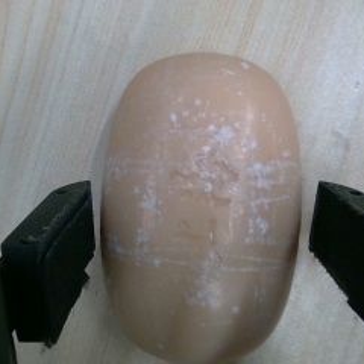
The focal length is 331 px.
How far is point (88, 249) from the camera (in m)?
0.090
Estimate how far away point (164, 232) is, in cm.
7.6
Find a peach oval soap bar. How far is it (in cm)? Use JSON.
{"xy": [202, 205], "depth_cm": 7.4}
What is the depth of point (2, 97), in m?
0.116
